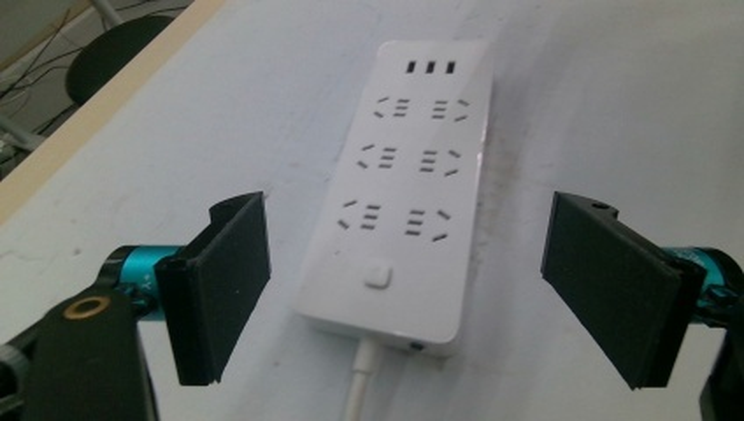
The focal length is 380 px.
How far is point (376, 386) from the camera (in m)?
0.195
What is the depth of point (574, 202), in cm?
9.6
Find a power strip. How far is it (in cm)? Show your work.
Position in the image: (404, 185)
Edges: (335, 168), (476, 202)
Size in the image = sqrt((476 - 335)^2 + (202 - 168)^2) = 145 px
Real size: about 8.8 cm
Depth = focal length * real size / size in the image = 380 * 8.8 / 145 = 23.1 cm
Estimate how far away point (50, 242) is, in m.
0.292
